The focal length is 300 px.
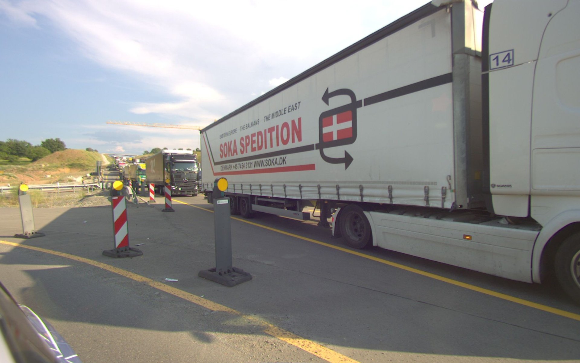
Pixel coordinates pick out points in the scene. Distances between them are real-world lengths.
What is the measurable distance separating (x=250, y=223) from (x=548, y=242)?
8066 millimetres

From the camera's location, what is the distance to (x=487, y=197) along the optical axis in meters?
4.80

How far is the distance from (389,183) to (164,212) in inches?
444

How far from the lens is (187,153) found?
2814 cm

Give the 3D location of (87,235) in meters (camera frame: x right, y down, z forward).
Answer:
(-5.87, 1.58, 8.94)

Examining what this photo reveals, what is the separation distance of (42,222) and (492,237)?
1501cm

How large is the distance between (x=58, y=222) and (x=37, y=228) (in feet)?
4.47

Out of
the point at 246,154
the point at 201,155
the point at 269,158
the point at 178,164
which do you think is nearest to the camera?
the point at 269,158

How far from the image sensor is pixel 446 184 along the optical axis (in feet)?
14.7

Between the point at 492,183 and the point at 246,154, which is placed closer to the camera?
the point at 492,183

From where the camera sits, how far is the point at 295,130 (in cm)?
781

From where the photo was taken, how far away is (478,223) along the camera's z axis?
421 cm

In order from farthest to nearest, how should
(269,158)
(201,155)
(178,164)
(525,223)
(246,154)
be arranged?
(178,164) > (201,155) > (246,154) > (269,158) > (525,223)

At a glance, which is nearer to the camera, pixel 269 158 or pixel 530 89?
pixel 530 89

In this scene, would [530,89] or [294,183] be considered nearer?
[530,89]

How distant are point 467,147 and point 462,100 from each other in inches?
30.0

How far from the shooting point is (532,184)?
11.8 ft

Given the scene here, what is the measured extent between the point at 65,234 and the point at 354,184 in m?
8.93

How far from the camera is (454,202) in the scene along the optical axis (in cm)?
444

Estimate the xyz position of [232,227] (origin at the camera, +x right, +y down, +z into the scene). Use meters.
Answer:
(-1.70, 1.44, 9.56)

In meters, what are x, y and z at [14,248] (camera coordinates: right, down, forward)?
(-6.49, 1.58, 7.20)

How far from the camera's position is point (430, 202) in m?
4.64

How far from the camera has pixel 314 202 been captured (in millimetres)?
7587
